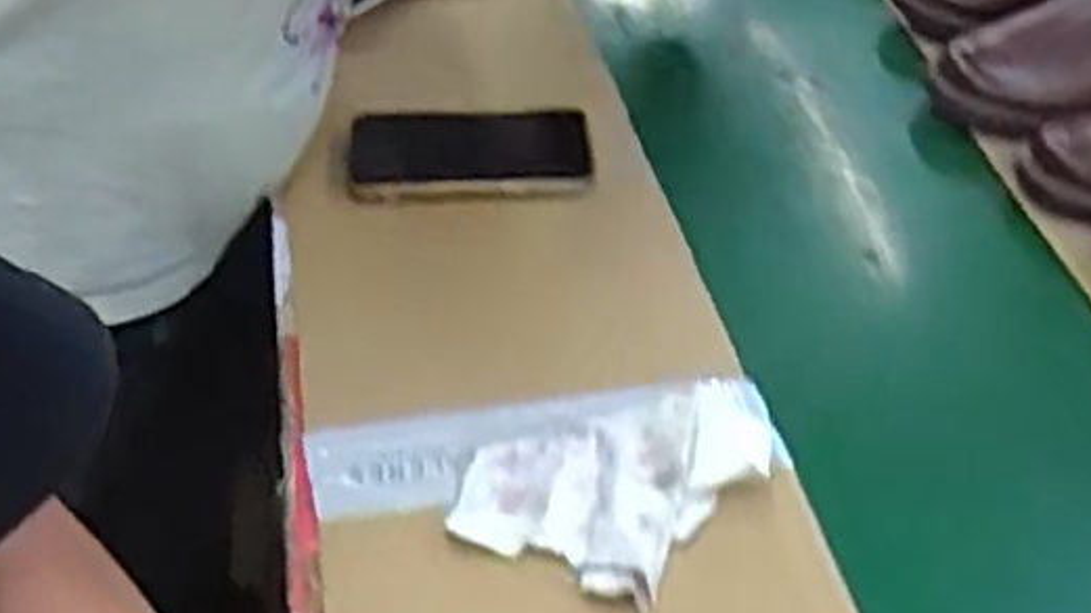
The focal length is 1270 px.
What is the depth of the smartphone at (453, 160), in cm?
86.1
